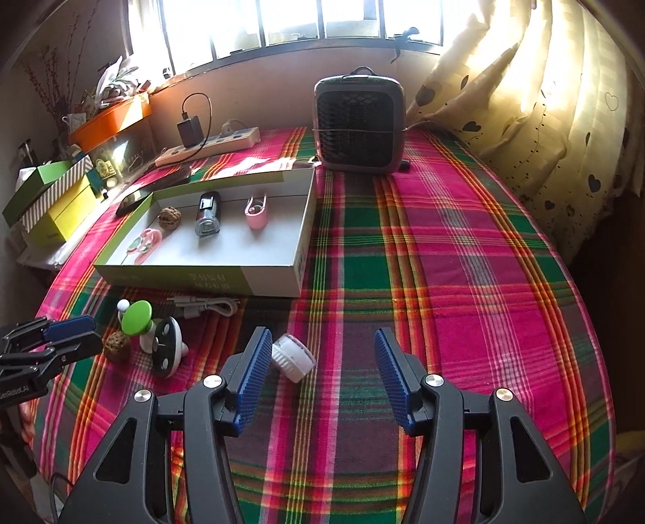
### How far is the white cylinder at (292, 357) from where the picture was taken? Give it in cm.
13.1 cm

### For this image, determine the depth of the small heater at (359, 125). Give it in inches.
10.1 in

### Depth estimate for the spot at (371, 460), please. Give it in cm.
10.7 cm

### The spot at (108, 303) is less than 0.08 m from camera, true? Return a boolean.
false

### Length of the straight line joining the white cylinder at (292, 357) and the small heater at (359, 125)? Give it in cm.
26.0 cm

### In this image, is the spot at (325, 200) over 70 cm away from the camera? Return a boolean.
false

